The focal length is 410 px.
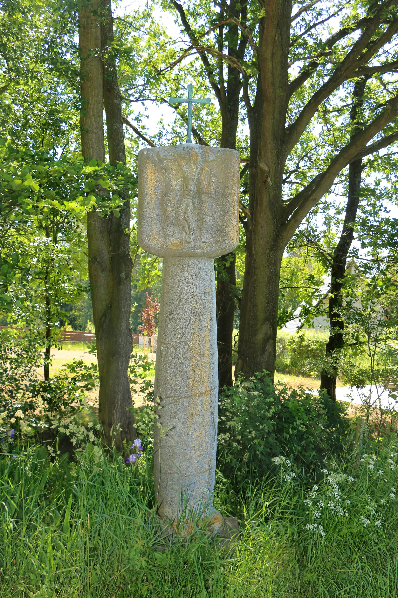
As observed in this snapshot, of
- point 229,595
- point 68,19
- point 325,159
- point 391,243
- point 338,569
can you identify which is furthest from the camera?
point 325,159

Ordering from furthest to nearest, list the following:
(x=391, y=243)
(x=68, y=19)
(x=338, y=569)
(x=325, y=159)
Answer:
(x=325, y=159) → (x=391, y=243) → (x=68, y=19) → (x=338, y=569)

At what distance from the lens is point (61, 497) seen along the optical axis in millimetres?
2537

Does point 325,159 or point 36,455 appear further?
point 325,159

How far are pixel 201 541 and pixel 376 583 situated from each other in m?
1.11

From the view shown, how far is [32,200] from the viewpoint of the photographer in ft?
9.09

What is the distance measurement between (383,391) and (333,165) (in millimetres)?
3017

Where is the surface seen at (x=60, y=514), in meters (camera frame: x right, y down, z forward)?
(-0.80, 1.25, 2.36)

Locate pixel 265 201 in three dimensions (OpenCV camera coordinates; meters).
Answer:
(0.88, -1.27, 5.32)

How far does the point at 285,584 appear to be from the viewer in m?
2.34

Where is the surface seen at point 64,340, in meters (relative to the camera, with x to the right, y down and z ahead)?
(-2.55, 0.79, 7.67)

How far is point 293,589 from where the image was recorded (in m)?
2.40

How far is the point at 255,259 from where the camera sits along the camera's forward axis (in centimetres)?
545

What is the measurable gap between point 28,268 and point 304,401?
8.88 ft

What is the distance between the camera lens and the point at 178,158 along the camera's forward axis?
2.57m

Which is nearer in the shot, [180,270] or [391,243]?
[180,270]

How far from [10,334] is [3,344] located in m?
0.16

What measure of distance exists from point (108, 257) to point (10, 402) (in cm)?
218

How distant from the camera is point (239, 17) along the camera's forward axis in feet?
23.4

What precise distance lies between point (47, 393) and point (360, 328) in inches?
194

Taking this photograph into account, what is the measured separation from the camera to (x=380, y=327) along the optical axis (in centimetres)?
575

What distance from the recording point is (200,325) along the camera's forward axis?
2.62 meters

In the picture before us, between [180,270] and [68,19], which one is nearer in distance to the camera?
[180,270]
